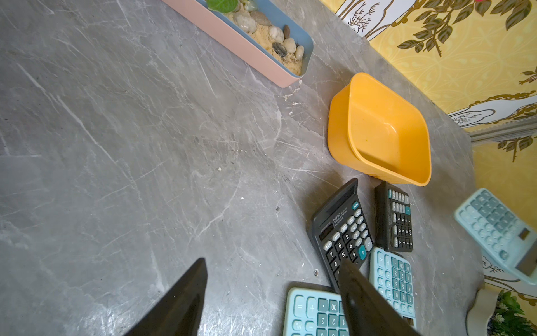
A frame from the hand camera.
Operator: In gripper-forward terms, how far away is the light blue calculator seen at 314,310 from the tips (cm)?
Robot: 8.9 cm
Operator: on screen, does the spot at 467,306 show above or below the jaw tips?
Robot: Below
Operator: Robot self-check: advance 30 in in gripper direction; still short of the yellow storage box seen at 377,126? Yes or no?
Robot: No
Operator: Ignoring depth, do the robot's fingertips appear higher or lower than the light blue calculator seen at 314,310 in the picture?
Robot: Higher
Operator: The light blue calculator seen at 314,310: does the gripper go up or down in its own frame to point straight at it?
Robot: Down
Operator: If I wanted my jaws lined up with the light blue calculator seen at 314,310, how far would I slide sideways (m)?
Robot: Right: 0.064 m
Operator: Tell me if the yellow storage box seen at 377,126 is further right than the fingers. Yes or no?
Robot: Yes
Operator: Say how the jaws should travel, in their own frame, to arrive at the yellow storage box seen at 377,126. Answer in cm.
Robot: Right: 25.1 cm / down: 3.8 cm / forward: 36.3 cm
